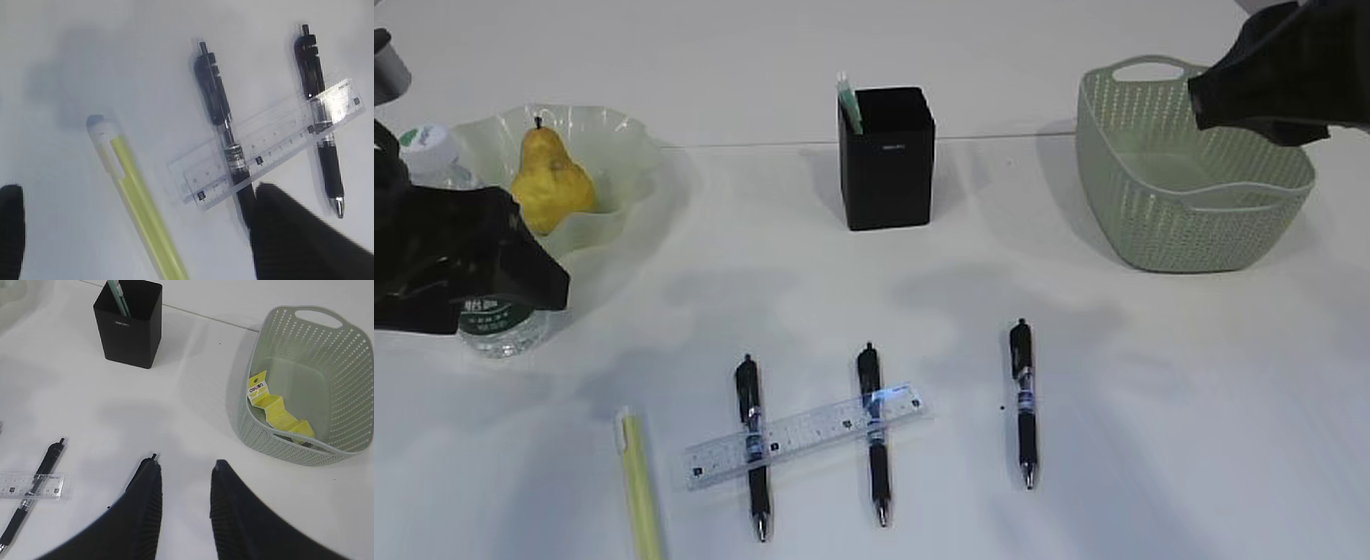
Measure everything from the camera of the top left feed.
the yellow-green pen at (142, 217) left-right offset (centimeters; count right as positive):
0.4
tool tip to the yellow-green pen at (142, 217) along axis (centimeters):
11.4
